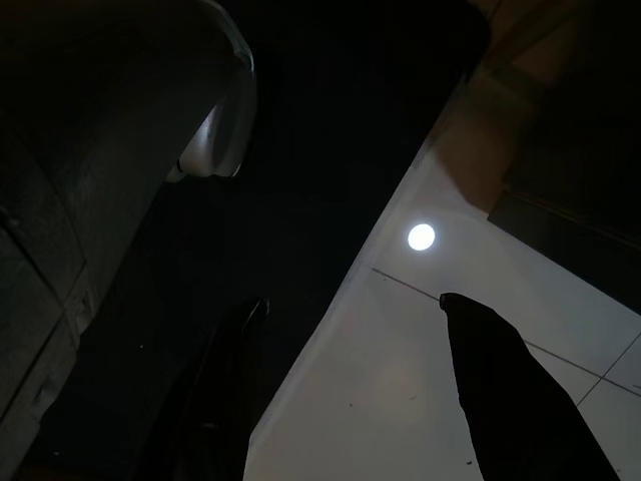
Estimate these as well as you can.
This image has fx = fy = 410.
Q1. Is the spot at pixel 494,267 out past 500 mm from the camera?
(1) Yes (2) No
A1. (1)

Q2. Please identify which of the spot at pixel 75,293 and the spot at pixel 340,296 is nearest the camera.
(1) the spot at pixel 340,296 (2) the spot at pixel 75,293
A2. (2)

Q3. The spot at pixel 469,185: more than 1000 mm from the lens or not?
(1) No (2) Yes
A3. (1)

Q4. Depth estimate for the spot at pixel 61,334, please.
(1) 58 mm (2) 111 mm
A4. (2)

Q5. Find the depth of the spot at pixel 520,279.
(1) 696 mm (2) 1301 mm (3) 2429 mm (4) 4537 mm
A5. (1)

